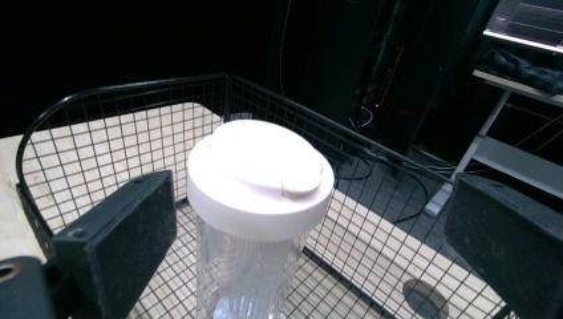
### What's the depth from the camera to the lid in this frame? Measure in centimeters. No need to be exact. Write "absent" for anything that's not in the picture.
14

